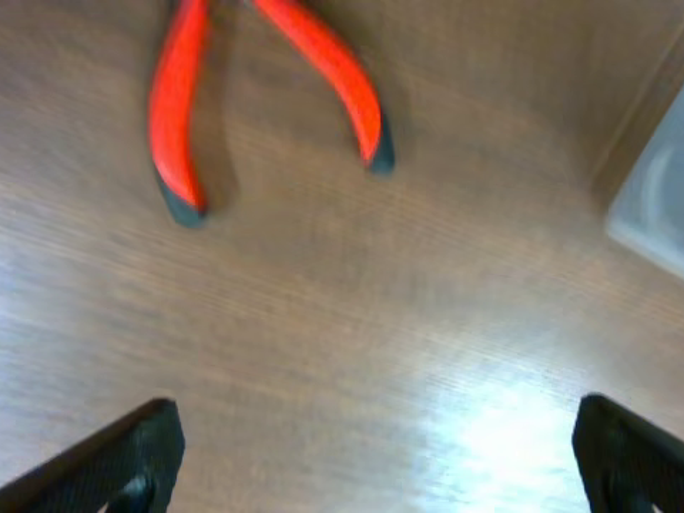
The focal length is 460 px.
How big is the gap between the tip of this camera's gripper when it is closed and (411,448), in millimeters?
117

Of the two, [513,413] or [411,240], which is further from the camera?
[513,413]

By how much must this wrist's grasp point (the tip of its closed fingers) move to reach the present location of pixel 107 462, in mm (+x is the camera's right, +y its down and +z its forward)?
(-43, -2, -21)

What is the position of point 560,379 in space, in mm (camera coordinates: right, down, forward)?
(95, 54, 193)

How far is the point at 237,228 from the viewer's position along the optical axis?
17.0 centimetres

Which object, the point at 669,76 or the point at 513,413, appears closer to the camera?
the point at 669,76

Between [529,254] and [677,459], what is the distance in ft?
0.401

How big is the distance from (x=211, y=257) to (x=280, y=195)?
0.110 ft

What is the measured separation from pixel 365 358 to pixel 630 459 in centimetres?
12.1

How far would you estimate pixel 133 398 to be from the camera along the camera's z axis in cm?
18.6

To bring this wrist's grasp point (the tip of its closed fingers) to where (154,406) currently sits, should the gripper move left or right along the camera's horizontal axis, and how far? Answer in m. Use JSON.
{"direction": "left", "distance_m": 0.043}

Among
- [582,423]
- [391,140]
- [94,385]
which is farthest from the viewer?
[94,385]

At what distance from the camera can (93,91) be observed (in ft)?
0.511

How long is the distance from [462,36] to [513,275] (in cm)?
9.1

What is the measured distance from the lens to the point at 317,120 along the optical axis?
0.161 metres

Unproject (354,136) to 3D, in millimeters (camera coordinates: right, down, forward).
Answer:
(5, -42, 163)

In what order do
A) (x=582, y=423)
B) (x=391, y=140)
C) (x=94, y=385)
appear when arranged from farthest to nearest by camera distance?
(x=94, y=385)
(x=391, y=140)
(x=582, y=423)

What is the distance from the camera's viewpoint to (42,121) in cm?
15.8

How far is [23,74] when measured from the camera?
0.504ft

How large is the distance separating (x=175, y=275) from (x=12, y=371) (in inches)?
2.81

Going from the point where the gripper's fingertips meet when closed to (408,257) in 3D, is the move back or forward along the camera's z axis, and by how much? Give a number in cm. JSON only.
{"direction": "forward", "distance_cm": 8.0}

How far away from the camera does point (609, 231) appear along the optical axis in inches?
6.92

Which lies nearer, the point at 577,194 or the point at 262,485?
the point at 577,194

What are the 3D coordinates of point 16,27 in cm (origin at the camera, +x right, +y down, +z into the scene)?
(-9.9, -7.0, 15.0)

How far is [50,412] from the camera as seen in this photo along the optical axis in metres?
0.186

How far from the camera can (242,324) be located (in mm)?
179

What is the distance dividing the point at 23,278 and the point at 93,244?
0.028 meters
